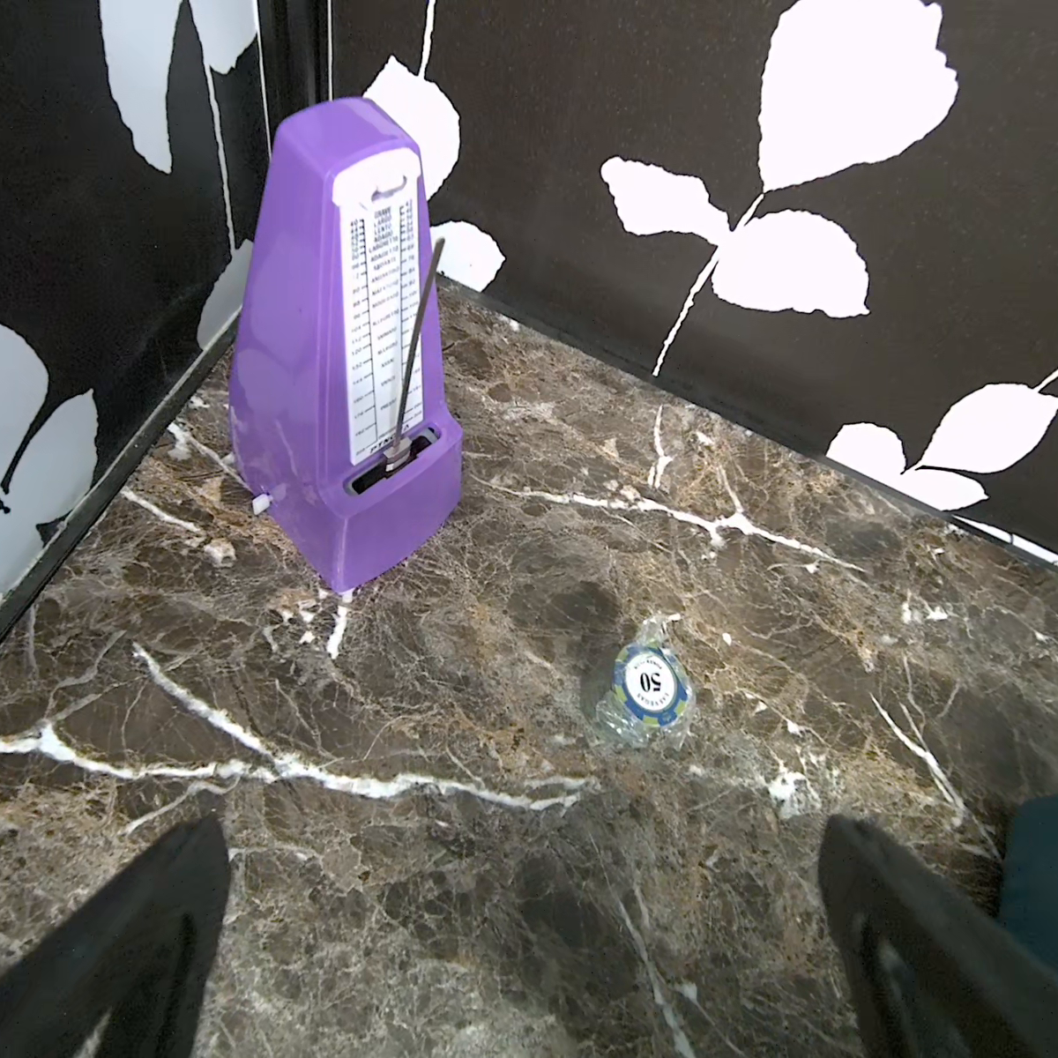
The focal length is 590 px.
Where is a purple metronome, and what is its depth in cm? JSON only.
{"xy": [344, 350], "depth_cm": 22.4}
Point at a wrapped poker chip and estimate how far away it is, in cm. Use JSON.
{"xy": [648, 685], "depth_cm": 28.9}
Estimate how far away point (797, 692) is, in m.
0.369
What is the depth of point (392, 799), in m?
0.282
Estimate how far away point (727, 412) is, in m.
0.471
